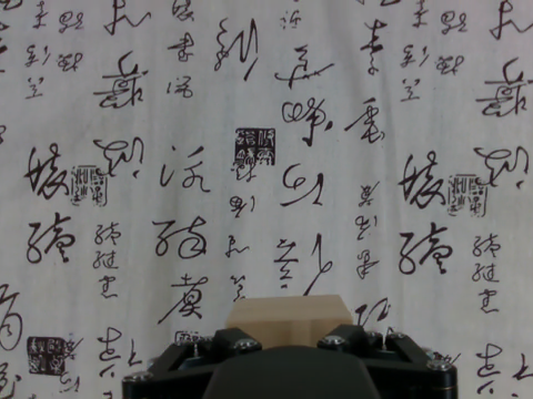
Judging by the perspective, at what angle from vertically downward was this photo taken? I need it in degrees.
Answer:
6
